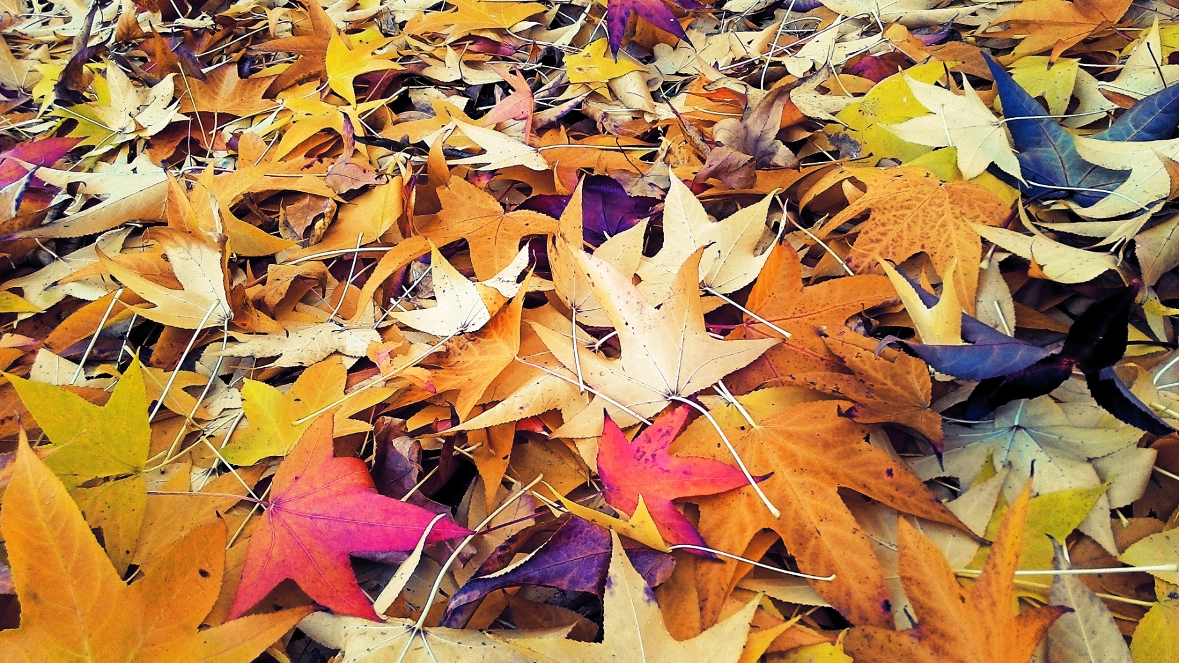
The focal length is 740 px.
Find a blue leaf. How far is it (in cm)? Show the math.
Pixel: (1048, 148)
Endpoints: (982, 54), (1093, 202)
Span in pixels = √((1093 - 982)² + (202 - 54)²) = 185 px
True span ≈ 9.0 cm
Distance from the camera = focal length × true span / span in pixels = 740 × 9.0 / 185 = 36.0 cm
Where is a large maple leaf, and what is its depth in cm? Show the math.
Pixel: (804, 493)
Endpoints: (712, 410), (891, 616)
Span in pixels = √((891 - 712)² + (616 - 410)²) = 273 px
True span ≈ 10.4 cm
Distance from the camera = focal length × true span / span in pixels = 740 × 10.4 / 273 = 28.2 cm
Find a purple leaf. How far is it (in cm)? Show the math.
Pixel: (553, 566)
Endpoints: (447, 604), (669, 555)
Span in pixels = √((669 - 447)² + (604 - 555)²) = 227 px
True span ≈ 8.5 cm
Distance from the camera = focal length × true span / span in pixels = 740 × 8.5 / 227 = 27.7 cm
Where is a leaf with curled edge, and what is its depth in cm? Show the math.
Pixel: (645, 348)
Endpoints: (569, 369), (775, 339)
Span in pixels = √((775 - 569)² + (369 - 339)²) = 208 px
True span ≈ 8.8 cm
Distance from the camera = focal length × true span / span in pixels = 740 × 8.8 / 208 = 31.3 cm
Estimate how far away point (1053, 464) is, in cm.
28.4
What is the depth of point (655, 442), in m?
0.30
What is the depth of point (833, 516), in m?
0.28
